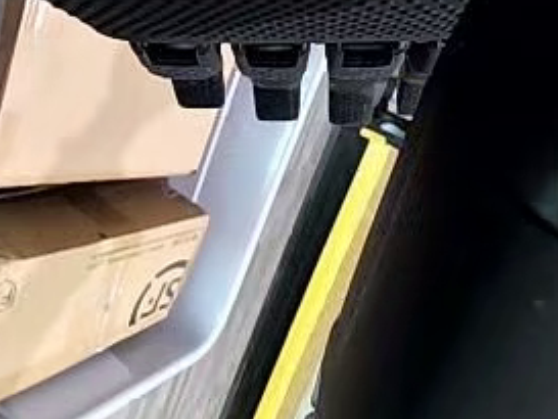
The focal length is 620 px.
> I want to know how far the point at x=227, y=266 is from the camera. [cm] Round it. Format: JSON
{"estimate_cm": 70}
> Please tell me whether the point at x=452, y=354 or the point at x=215, y=299 is farther from the camera. Format: JSON
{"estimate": "point at x=215, y=299"}
> How much is the distance from the point at x=452, y=354 to the point at x=158, y=27 in cm? Round it. Format: JSON
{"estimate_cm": 6}
> How far does the camera sit from the point at x=442, y=360 in cm? Round it. Format: JSON
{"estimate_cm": 6}
> Do you think the point at x=78, y=342 or the point at x=158, y=27 is closer to the camera? Format: JSON
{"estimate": "point at x=158, y=27"}
